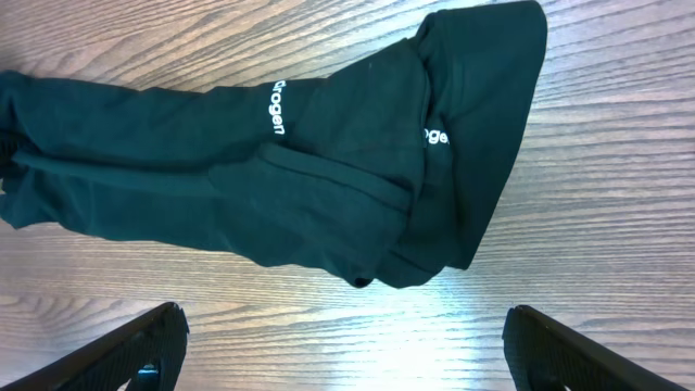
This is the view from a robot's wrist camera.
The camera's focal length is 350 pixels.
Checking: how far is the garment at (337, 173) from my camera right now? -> 26.9 cm
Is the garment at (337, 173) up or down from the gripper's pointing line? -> down
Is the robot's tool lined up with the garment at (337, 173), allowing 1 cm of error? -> no
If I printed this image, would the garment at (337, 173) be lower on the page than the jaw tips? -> no
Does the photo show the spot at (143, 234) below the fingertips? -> no
